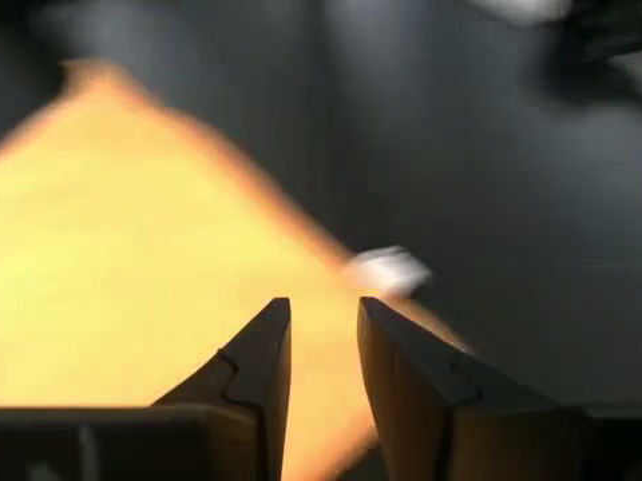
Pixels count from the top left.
Depth to the point at (52, 207), please. (Unit: cm) No need to be exact. Don't use digits.
Answer:
twenty-six centimetres
Depth to the point at (109, 52), please. (Unit: cm) No need to be exact. Don't use digits.
Answer:
thirty-seven centimetres
Depth to the point at (344, 269), please. (Unit: cm) No need to be exact. Don't use digits.
Answer:
twenty centimetres
Depth to the point at (55, 90), please. (Unit: cm) No need to be exact. Don't use digits.
Answer:
thirty-four centimetres
Depth to the point at (126, 31), please. (Unit: cm) No need to be exact. Don't use digits.
Answer:
thirty-nine centimetres
Depth to the point at (411, 92), please. (Unit: cm) No need to be exact. Don't use digits.
Answer:
twenty-eight centimetres
